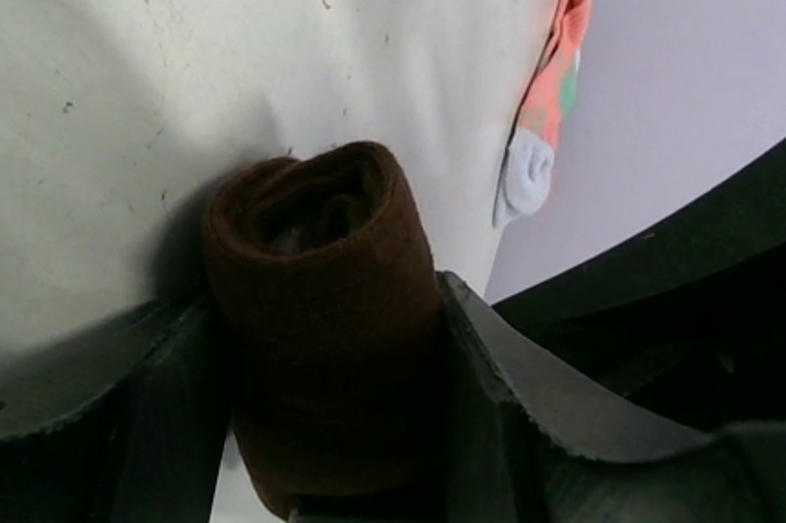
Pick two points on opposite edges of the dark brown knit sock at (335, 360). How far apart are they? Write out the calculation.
Physical span: about 6.6 cm
Edges: (295, 159), (363, 493)
Span in pixels = sqrt((363 - 295)^2 + (493 - 159)^2) = 341 px
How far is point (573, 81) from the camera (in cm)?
63.9
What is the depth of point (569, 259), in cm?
64.4
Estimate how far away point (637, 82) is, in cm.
69.4
